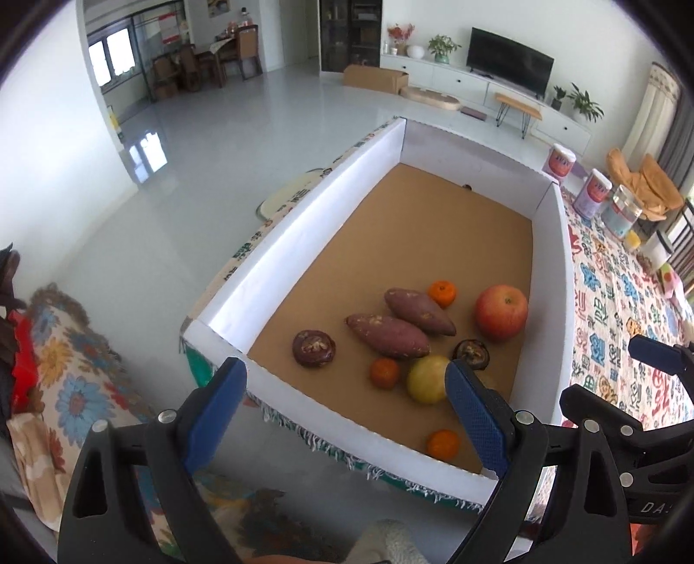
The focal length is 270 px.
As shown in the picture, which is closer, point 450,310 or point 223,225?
point 450,310

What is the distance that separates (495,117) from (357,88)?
147.0 centimetres

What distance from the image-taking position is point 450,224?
384 millimetres

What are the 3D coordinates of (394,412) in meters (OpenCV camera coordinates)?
(0.051, 0.125, 0.245)

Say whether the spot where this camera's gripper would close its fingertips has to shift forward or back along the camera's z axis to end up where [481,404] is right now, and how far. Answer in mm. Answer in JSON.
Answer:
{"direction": "back", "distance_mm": 58}

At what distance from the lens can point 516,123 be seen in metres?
1.876

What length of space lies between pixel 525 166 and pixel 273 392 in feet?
1.574

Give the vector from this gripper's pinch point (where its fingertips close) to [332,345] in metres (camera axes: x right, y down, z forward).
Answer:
(-0.011, 0.024, 0.140)

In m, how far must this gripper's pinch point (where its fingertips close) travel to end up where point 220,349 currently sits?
0.103

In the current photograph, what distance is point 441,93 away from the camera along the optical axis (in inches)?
82.34

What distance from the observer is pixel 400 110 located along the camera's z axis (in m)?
1.910

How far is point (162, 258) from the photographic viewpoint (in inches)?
41.04

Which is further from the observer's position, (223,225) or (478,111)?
(478,111)

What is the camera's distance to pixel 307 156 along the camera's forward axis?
1.465m

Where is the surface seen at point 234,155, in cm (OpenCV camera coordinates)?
(-71.9, -86.5, 150.7)

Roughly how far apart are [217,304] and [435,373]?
0.653ft

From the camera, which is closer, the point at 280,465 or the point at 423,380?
the point at 423,380

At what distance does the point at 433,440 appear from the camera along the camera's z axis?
0.215 metres

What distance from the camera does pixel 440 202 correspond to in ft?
1.349

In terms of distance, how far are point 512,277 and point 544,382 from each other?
18.7cm

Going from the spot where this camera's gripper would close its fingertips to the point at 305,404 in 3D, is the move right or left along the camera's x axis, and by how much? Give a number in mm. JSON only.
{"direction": "left", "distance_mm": 24}

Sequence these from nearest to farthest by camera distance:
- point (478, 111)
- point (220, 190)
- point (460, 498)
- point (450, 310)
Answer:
point (460, 498) → point (450, 310) → point (220, 190) → point (478, 111)

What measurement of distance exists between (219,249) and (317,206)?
3.117 feet

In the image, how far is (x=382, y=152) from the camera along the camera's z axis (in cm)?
37.5

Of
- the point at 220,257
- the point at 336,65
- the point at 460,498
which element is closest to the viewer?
the point at 460,498

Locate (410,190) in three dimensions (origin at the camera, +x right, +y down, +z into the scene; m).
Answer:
(0.114, -0.166, 0.426)

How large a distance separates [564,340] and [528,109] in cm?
270.9
